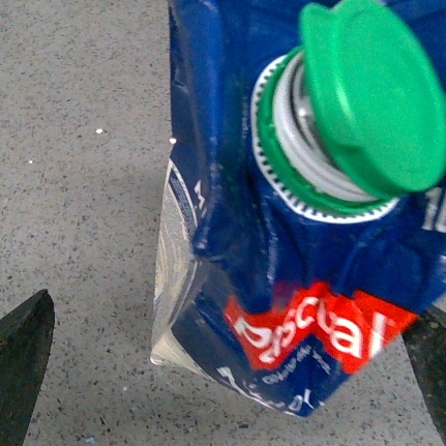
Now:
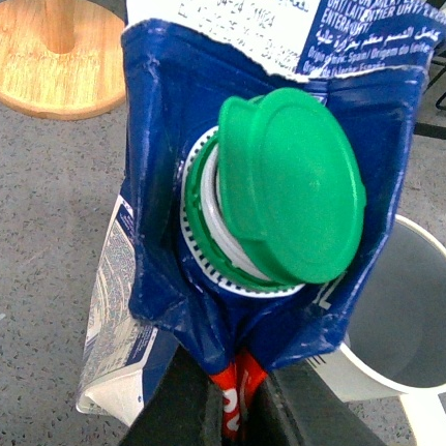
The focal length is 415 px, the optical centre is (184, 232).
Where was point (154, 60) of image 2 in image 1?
moved
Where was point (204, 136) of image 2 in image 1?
moved
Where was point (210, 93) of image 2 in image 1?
moved
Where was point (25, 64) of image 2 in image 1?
hidden
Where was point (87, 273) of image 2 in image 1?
hidden
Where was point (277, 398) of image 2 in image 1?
on the gripper
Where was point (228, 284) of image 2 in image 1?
moved
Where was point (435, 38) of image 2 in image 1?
out of view
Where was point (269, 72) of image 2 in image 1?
moved
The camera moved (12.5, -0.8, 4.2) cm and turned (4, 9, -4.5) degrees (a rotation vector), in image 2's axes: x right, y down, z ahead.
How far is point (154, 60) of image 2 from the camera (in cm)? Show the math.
In image 1: it moved, so can't triangulate
Depth ~ 7.0 cm
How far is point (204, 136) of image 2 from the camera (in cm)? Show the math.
In image 1: it moved, so can't triangulate
Depth ~ 7.5 cm
